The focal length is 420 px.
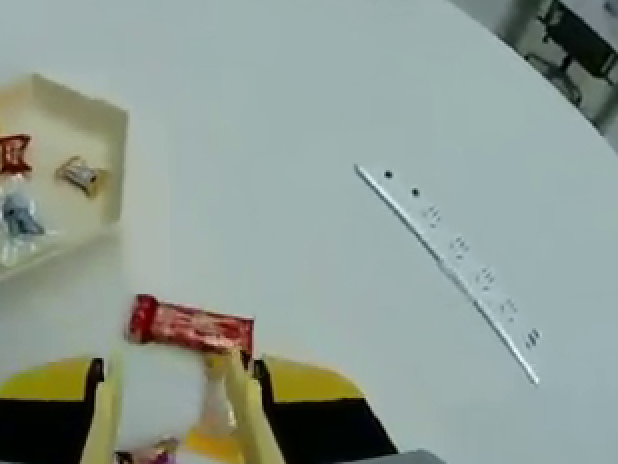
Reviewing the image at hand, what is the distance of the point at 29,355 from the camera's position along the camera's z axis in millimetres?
233

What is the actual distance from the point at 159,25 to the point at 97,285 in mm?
359

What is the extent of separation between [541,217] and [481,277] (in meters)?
0.163

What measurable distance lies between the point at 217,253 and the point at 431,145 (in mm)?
295

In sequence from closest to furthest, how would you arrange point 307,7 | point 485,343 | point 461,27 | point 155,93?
point 485,343, point 155,93, point 307,7, point 461,27

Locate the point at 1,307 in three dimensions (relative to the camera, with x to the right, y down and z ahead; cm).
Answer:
(-21.3, 6.2, 24.0)

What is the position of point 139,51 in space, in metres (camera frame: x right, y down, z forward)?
(-0.189, -0.210, 0.426)

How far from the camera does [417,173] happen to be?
0.448 meters

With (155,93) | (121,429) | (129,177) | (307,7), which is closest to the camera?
(121,429)

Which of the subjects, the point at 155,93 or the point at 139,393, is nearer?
the point at 139,393

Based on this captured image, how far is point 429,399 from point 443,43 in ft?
1.920

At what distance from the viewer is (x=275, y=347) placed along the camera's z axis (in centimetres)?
30.0

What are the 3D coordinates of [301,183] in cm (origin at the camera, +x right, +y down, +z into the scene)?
(-0.7, -4.5, 38.9)

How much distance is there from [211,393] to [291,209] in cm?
17.1

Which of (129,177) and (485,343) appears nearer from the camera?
(129,177)

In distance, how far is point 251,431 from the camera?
0.083 m

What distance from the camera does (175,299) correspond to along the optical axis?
0.293 metres

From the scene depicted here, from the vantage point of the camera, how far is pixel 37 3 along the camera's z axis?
428 millimetres

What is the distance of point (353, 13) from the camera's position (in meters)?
0.625

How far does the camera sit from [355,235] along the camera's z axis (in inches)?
14.83

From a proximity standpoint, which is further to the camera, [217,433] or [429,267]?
[429,267]

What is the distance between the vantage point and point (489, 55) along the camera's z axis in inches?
27.79

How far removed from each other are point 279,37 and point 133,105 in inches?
9.38
